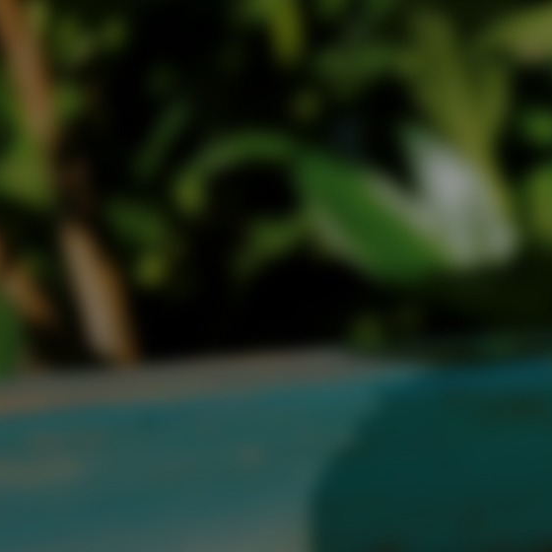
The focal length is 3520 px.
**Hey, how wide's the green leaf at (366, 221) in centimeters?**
2.6

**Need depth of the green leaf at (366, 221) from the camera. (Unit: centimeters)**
106.1

